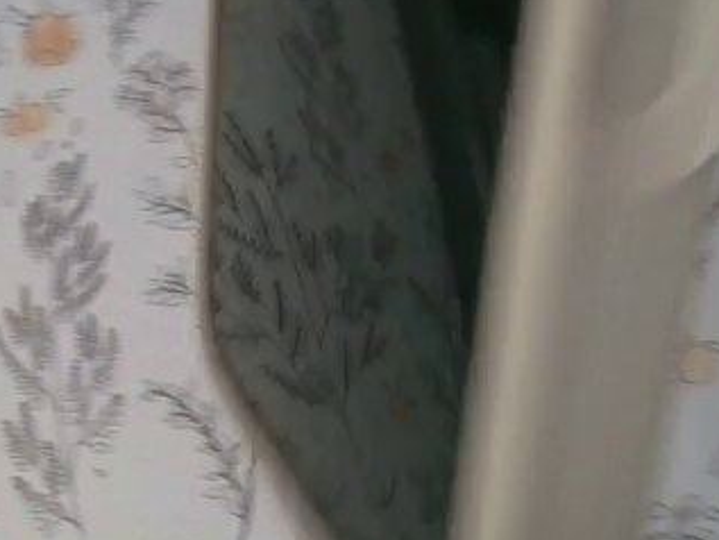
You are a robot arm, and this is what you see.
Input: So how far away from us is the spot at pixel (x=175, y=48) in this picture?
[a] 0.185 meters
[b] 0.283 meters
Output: b
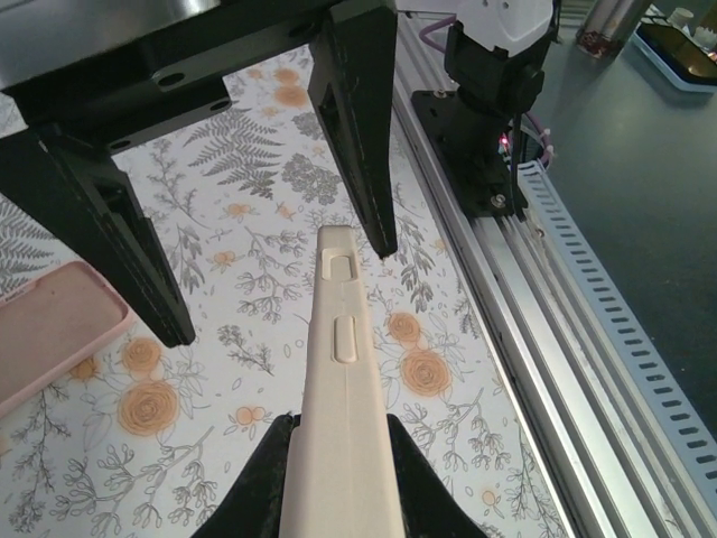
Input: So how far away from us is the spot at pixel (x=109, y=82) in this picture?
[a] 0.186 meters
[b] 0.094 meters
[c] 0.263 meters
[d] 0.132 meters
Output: d
